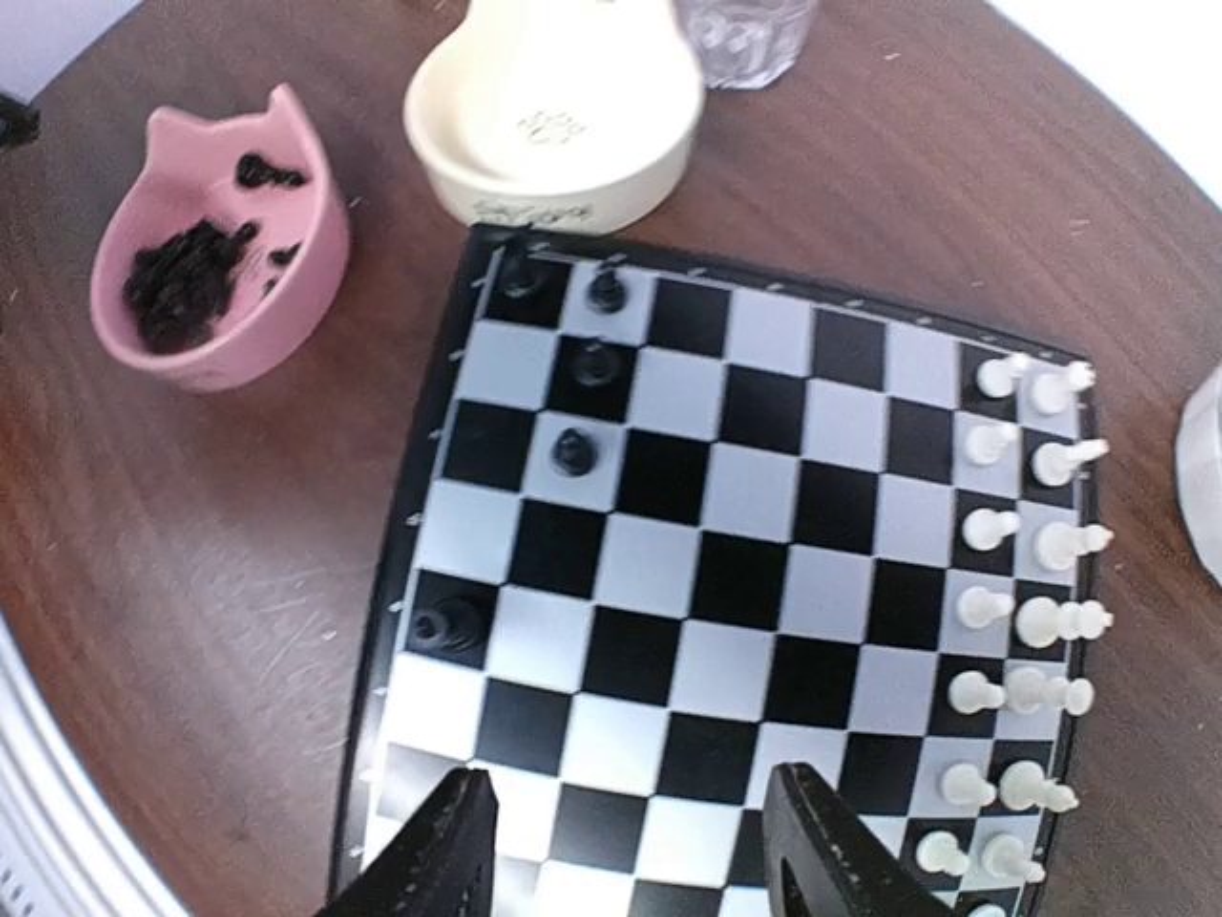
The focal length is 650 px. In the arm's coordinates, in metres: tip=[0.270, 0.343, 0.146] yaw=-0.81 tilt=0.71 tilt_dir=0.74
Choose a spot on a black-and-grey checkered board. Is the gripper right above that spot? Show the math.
Black-and-grey checkered board: at (718, 606)
Where the gripper would land: (626, 720)
Gap right in the picture: about 0.032 m
Gap up in the picture: about 0.039 m
Picture right, in the arm's axes = (cos(yaw), sin(yaw)) = (cos(-0.81), sin(-0.81)) = (0.689, -0.724)
Picture up, in the arm's axes = (-sin(yaw), cos(yaw)) = (0.724, 0.689)
Move = gap right * picture right + gap up * picture up = 0.032 * (0.689, -0.724) + 0.039 * (0.724, 0.689) = (0.050, 0.004) m
New position = tip + move = (0.270, 0.343) + (0.050, 0.004) = (0.320, 0.347) m
Distance to move = sqrt(0.050^2 + 0.004^2) = 0.050 m
Lined up (within 0.02 m)? 0.050 >= 0.02, so no
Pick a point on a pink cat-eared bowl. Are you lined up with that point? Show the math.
Pink cat-eared bowl: at (184, 186)
Where the gripper would land: (626, 720)
Gap right in the picture: about -0.216 m
Gap up in the picture: about 0.231 m
Picture right, in the arm's axes = (cos(yaw), sin(yaw)) = (cos(-0.81), sin(-0.81)) = (0.689, -0.724)
Picture up, in the arm's axes = (-sin(yaw), cos(yaw)) = (0.724, 0.689)
Move = gap right * picture right + gap up * picture up = -0.216 * (0.689, -0.724) + 0.231 * (0.724, 0.689) = (0.018, 0.316) m
New position = tip + move = (0.270, 0.343) + (0.018, 0.316) = (0.288, 0.659) m
Distance to move = sqrt(0.018^2 + 0.316^2) = 0.317 m
Lined up (within 0.02 m)? 0.317 >= 0.02, so no
